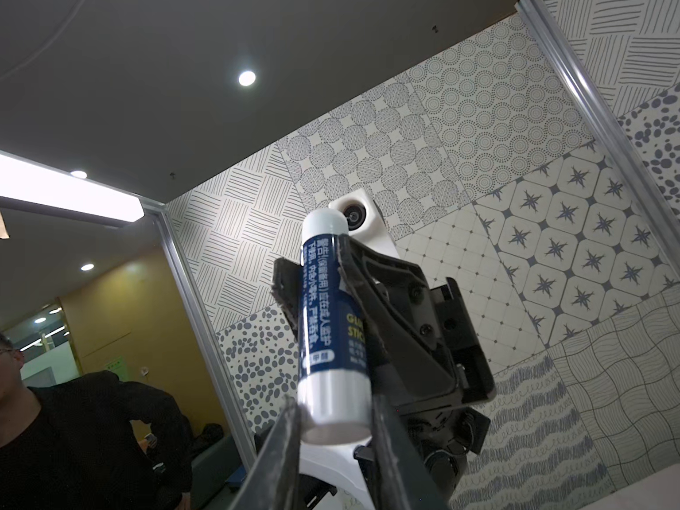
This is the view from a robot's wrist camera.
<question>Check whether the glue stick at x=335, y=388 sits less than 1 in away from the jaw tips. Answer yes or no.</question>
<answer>yes</answer>
